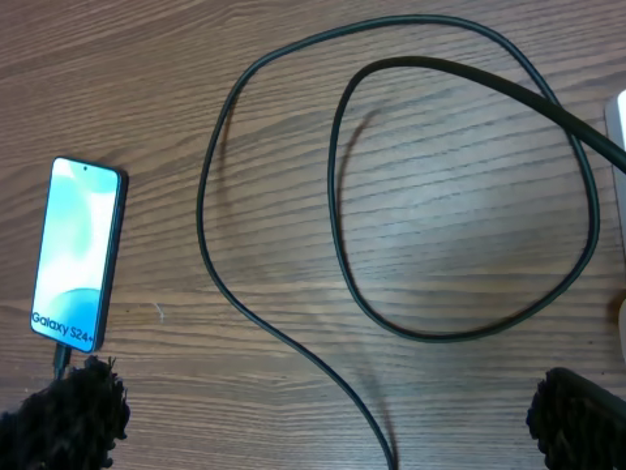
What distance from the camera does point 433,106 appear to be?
272 millimetres

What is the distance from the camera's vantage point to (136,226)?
1.165 feet

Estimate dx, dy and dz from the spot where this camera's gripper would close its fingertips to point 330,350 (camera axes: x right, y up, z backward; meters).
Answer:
(0.007, -0.048, -0.208)

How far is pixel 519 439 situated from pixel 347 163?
0.696ft

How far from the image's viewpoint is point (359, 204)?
29.1 centimetres

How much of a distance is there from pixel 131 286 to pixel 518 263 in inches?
11.73

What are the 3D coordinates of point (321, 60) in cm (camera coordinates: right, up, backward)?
(0.6, 12.2, -29.6)

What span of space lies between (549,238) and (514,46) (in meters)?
0.120

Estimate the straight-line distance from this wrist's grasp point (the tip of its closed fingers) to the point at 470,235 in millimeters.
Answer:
200

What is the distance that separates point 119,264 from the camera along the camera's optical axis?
36.3 cm

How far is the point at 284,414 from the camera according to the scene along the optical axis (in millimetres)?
317

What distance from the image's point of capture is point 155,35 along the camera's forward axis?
341 mm

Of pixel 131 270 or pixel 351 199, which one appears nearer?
pixel 351 199

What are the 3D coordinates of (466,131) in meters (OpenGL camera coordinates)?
(0.099, 0.067, -0.266)

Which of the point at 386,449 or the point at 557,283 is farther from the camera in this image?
the point at 386,449

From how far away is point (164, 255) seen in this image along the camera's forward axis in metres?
0.346

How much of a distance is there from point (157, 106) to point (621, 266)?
1.135 feet

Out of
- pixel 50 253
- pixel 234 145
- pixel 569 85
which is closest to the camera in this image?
pixel 569 85

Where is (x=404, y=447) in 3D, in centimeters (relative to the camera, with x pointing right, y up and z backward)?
(6.4, -14.6, -28.7)

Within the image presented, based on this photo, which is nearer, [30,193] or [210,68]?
[210,68]

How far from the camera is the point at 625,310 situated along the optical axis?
21.6 centimetres

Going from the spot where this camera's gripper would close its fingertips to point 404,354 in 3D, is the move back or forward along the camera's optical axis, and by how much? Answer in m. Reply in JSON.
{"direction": "forward", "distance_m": 0.190}

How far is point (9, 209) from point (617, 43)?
494 millimetres

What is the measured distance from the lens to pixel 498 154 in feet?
0.851

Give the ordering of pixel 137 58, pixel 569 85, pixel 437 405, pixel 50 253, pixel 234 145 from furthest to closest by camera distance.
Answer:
pixel 50 253 → pixel 137 58 → pixel 234 145 → pixel 437 405 → pixel 569 85

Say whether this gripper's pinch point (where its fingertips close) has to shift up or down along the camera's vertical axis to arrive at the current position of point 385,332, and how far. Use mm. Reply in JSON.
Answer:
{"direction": "down", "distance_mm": 32}

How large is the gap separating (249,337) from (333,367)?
68 millimetres
